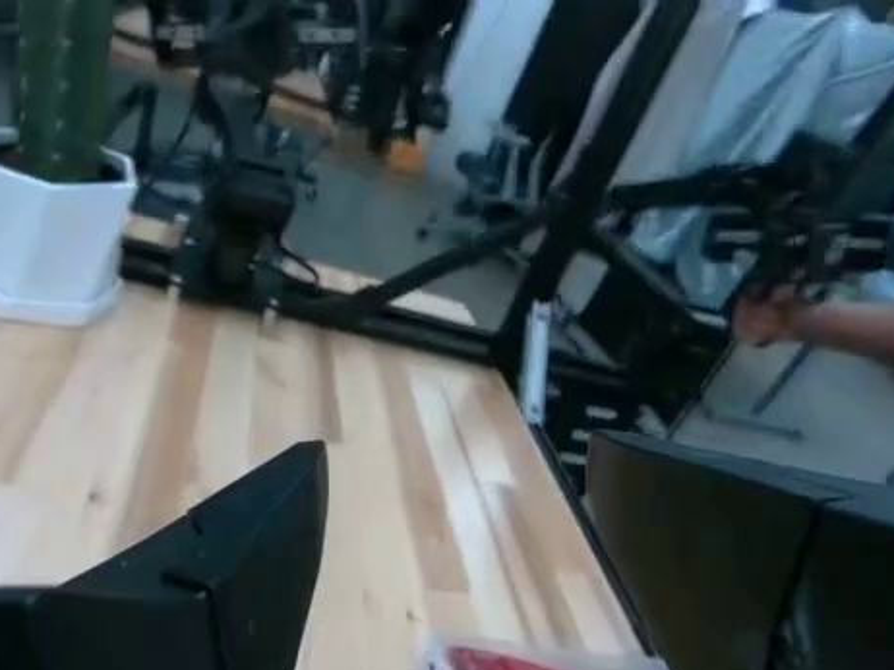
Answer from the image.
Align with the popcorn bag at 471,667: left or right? Easy: right.
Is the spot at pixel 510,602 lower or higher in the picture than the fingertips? The spot at pixel 510,602 is lower in the picture.
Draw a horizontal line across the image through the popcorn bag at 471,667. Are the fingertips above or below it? In the image, the fingertips are above the popcorn bag at 471,667.
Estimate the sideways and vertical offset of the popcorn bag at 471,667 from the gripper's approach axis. You'd move 3.3 cm right and 24.0 cm down.
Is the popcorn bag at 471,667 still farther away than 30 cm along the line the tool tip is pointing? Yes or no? no
